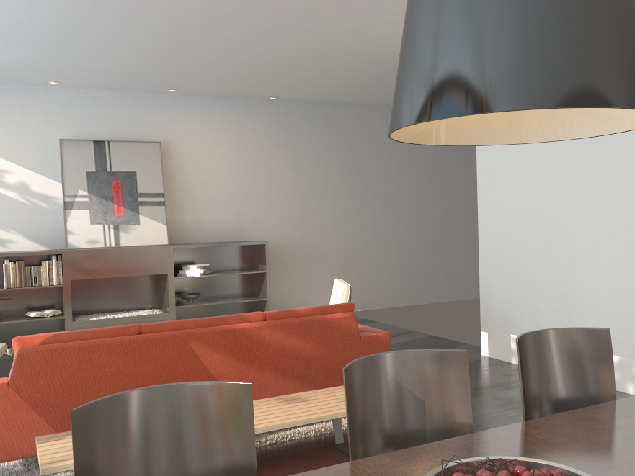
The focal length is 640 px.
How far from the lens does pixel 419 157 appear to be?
33.7ft

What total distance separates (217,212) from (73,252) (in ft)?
6.79

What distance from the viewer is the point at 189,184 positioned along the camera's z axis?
28.4ft

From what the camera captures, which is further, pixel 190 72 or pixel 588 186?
pixel 190 72

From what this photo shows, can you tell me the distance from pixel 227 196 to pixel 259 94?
146cm

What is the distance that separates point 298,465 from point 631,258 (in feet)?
9.76

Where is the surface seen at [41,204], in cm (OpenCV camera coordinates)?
(-334, -40, 786)

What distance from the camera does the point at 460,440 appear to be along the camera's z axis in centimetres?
200

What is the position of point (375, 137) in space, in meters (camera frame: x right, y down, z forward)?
(0.91, -1.56, 9.90)

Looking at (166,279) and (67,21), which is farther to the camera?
(166,279)

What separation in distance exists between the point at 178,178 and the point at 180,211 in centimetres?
44

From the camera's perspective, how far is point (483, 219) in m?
6.32

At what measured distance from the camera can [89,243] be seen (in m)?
7.76

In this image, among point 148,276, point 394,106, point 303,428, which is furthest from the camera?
point 148,276

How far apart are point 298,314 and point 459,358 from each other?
6.79 ft

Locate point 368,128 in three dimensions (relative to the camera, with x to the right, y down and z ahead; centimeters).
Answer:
(79, -169, 984)

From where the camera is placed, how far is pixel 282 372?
4.06 meters

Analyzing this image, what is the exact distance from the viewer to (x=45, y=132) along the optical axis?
7.87 meters

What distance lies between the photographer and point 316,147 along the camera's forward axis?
31.0 ft

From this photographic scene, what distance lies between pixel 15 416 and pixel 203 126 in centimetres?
585

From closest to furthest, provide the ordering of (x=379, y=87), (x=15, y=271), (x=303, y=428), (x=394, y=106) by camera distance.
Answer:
1. (x=394, y=106)
2. (x=303, y=428)
3. (x=15, y=271)
4. (x=379, y=87)

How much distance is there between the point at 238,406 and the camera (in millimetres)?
1817
